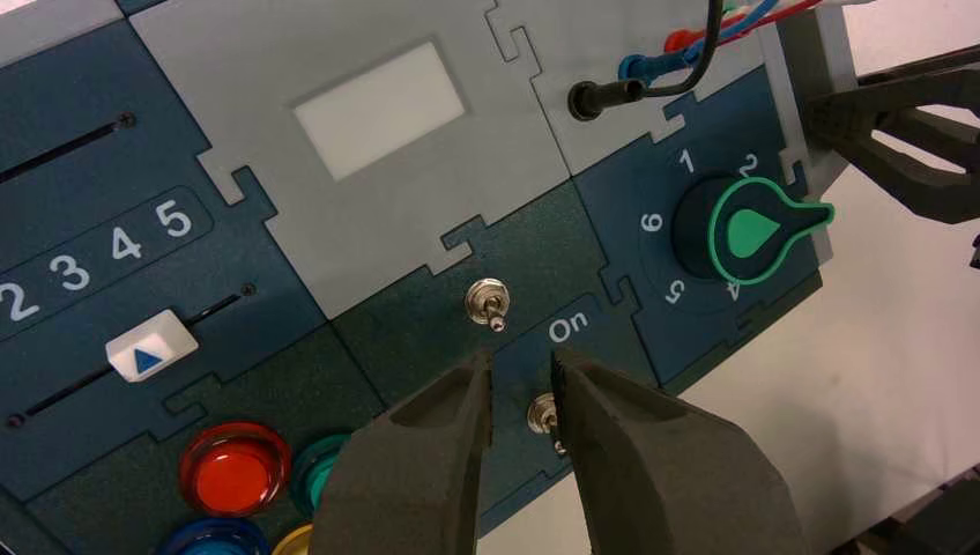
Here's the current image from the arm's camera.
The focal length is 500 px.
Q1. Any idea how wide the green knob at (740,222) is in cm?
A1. 5.3 centimetres

